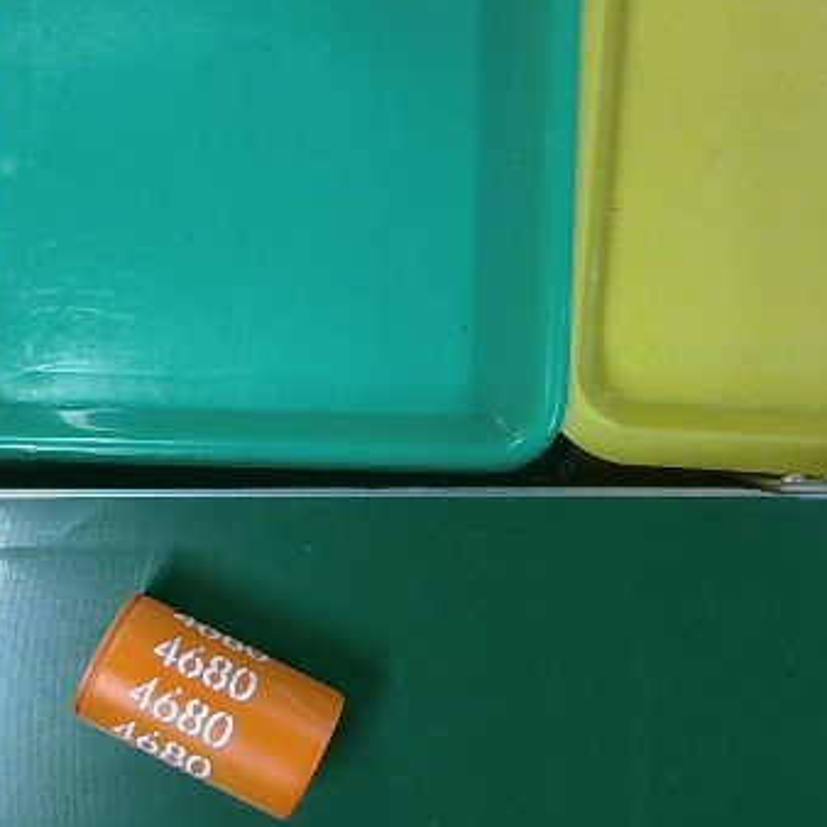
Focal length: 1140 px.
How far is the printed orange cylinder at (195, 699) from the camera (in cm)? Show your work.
Actual size ~ 8.2 cm
Edges: (98, 650), (319, 761)
Size in the image = sqrt((319 - 98)**2 + (761 - 650)**2) = 247 px
Depth = focal length * actual size / size in the image = 1140 * 8.2 / 247 = 37.8 cm
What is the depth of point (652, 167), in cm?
44.5
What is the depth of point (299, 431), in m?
0.441
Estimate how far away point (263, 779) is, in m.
0.380
